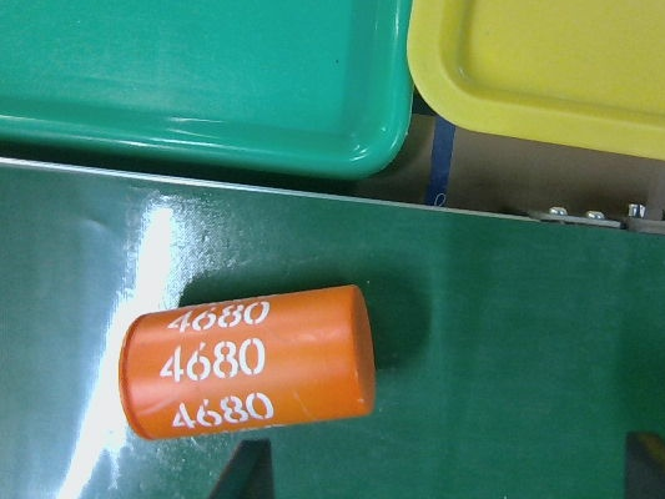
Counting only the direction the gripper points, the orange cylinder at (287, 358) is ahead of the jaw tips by 1.4 inches.
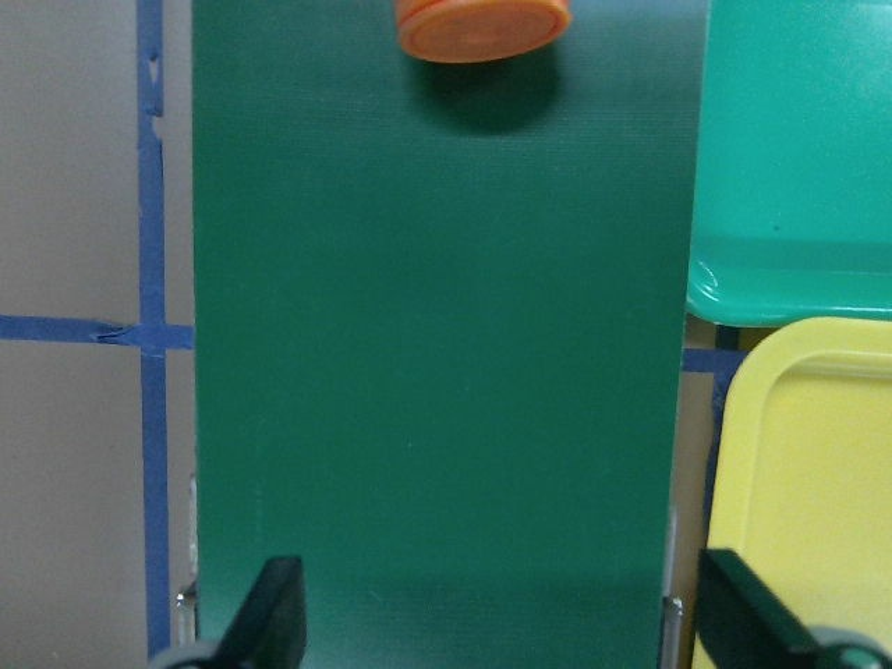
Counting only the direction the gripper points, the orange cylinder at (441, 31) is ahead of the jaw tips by 0.7 inches.
